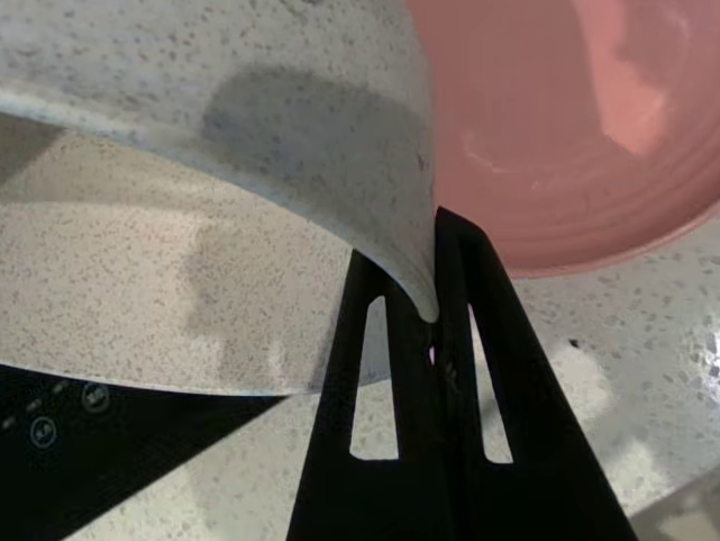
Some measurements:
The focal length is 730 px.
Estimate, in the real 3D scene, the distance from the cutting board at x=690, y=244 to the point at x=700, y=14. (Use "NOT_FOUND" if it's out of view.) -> NOT_FOUND
